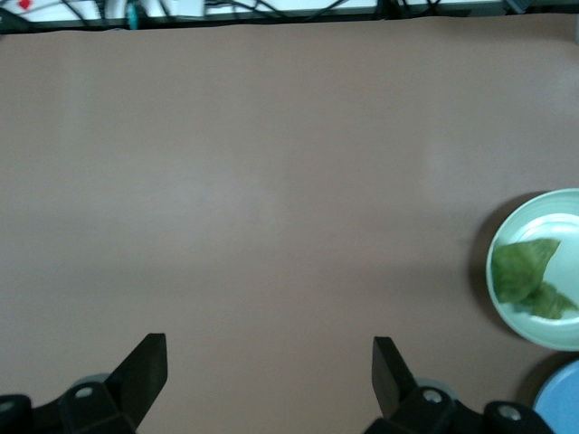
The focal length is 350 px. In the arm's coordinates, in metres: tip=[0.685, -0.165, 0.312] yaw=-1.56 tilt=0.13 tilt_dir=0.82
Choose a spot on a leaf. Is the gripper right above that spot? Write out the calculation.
Leaf: pixel (519, 262)
Where the gripper would land: (307, 266)
Error right in the picture ≈ 0.252 m
Error up in the picture ≈ 0.009 m
Picture right, in the arm's axes = (cos(yaw), sin(yaw)) = (cos(-1.56), sin(-1.56)) = (0.011, -1.000)
Picture up, in the arm's axes = (-sin(yaw), cos(yaw)) = (1.000, 0.011)
Move = error right × picture right + error up × picture up = 0.252 × (0.011, -1.000) + 0.009 × (1.000, 0.011) = (0.012, -0.252) m
Target = tip + move = (0.685, -0.165) + (0.012, -0.252) = (0.697, -0.417) m
Length of the move = √(0.012² + (-0.252)²) = 0.252 m
Lined up (within 0.02 m)? 0.252 ≥ 0.02, so no
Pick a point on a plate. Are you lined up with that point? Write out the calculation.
Plate: pixel (549, 216)
Where the gripper would land: (307, 266)
Error right in the picture ≈ 0.309 m
Error up in the picture ≈ 0.063 m
Picture right, in the arm's axes = (cos(yaw), sin(yaw)) = (cos(-1.56), sin(-1.56)) = (0.011, -1.000)
Picture up, in the arm's axes = (-sin(yaw), cos(yaw)) = (1.000, 0.011)
Move = error right × picture right + error up × picture up = 0.309 × (0.011, -1.000) + 0.063 × (1.000, 0.011) = (0.066, -0.308) m
Target = tip + move = (0.685, -0.165) + (0.066, -0.308) = (0.751, -0.473) m
Length of the move = √(0.066² + (-0.308)²) = 0.315 m
Lined up (within 0.02 m)? 0.315 ≥ 0.02, so no
